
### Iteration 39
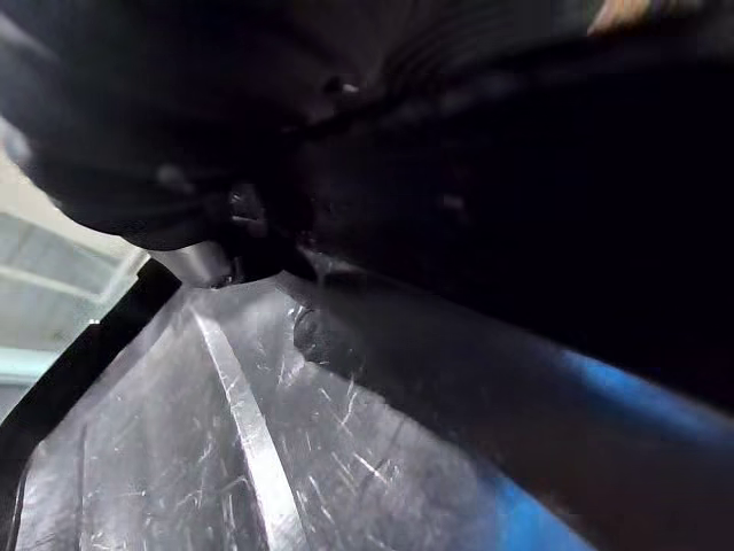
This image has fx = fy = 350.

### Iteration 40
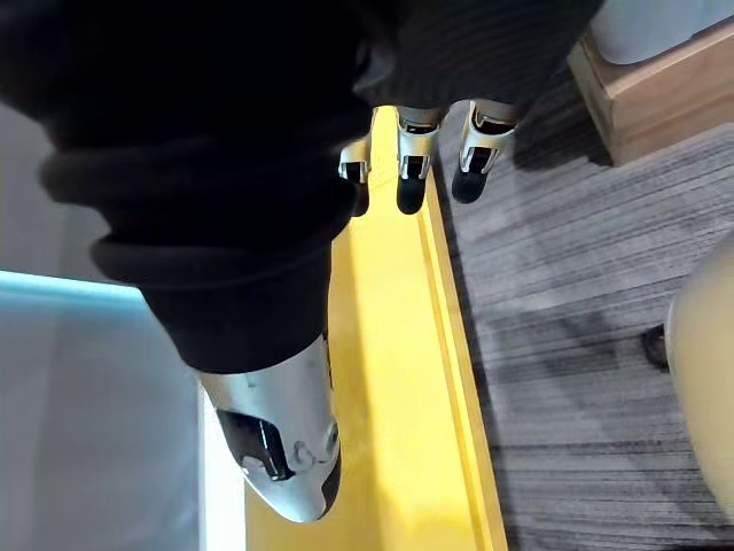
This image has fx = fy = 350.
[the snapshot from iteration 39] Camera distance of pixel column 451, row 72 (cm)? 5.2 cm.
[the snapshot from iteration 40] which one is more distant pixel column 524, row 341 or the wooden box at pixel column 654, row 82 Pixel column 524, row 341.
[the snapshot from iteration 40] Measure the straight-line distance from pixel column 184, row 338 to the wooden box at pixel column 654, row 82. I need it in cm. 55.1 cm.
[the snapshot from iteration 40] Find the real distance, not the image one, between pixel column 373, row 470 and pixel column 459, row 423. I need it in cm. 14.9 cm.
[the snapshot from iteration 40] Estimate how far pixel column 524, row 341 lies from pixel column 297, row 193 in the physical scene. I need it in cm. 63.1 cm.
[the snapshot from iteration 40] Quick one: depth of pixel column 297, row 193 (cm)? 6.1 cm.
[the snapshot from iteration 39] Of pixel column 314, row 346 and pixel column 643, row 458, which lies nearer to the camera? Pixel column 643, row 458.
